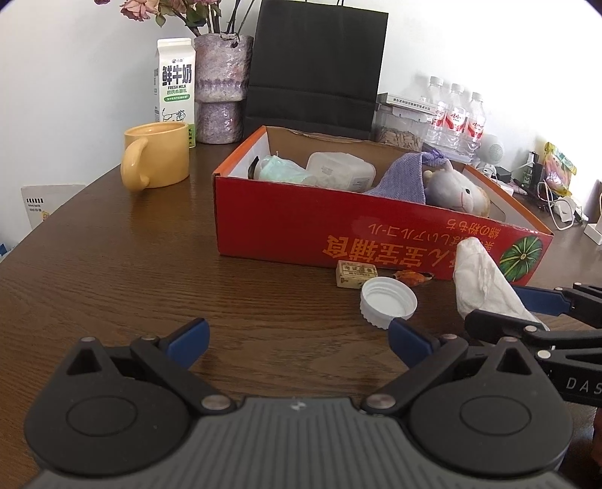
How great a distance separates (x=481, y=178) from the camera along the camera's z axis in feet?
1.120

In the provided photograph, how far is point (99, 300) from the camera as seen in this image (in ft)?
0.557

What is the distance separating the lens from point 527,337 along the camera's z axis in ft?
0.325

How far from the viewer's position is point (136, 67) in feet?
1.691

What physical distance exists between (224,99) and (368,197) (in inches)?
17.26

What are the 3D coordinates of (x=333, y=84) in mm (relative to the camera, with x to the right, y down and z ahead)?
(68, -324, 474)

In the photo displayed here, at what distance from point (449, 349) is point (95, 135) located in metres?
0.913

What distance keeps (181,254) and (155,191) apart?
156 mm

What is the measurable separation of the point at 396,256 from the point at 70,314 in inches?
10.28

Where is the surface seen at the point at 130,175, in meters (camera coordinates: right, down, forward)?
(-0.194, -0.087, 0.273)

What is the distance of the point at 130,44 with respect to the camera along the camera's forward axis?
477 mm

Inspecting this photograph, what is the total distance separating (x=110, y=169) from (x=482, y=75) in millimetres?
1074

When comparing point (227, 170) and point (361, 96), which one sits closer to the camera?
point (227, 170)

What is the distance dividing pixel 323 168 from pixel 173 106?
34.0 cm

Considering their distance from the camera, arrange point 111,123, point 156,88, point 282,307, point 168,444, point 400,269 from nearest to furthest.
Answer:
point 168,444
point 282,307
point 400,269
point 156,88
point 111,123

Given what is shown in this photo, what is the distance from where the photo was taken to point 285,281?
214mm

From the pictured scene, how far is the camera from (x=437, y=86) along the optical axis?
52.8 cm

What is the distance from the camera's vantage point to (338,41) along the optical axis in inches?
16.79

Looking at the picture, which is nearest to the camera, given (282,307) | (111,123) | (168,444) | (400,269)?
(168,444)

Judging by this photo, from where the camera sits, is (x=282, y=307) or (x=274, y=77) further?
(x=274, y=77)

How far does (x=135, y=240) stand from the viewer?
238 millimetres

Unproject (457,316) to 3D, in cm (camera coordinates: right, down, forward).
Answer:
(12.9, 5.3, 19.9)

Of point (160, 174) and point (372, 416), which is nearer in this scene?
point (372, 416)
